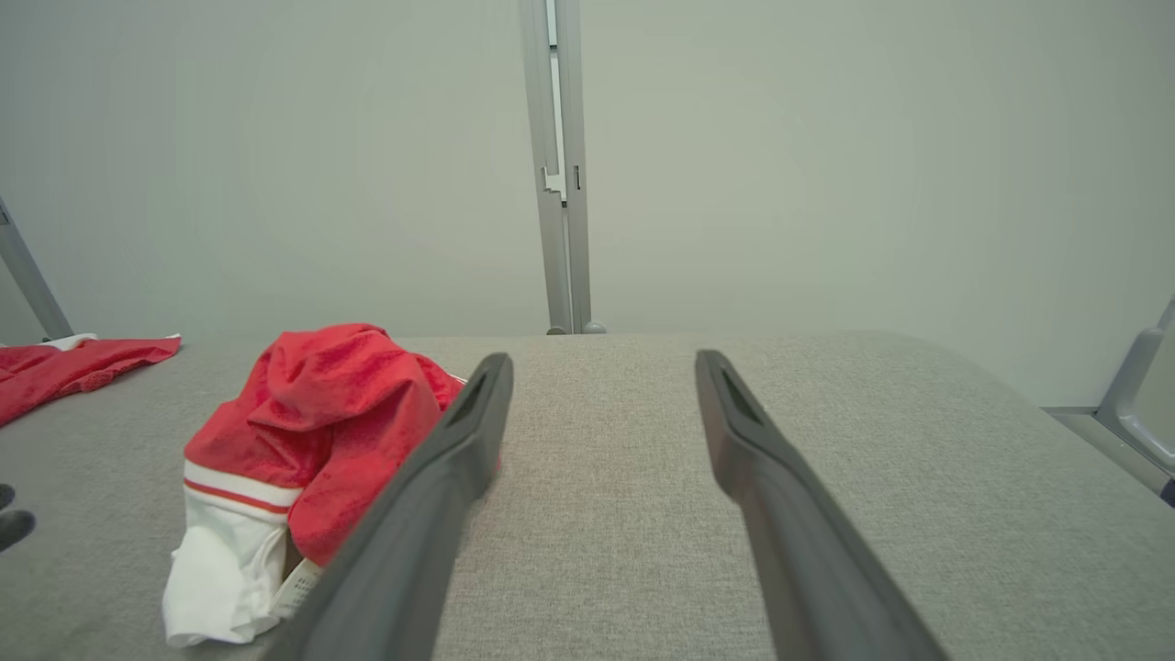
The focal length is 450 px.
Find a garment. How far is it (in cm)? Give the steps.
Position in the image: (299, 448)
Edge pixels: (165, 623), (386, 336)
Size in pixels = √((386 - 165)² + (623 - 336)²) = 362 px
Physical size ≈ 15.7 cm
Depth = focal length · physical size / size in pixels = 450 · 15.7 / 362 = 19.5 cm
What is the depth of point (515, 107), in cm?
64.1
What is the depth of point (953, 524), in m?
0.242
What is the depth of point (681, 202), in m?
0.687
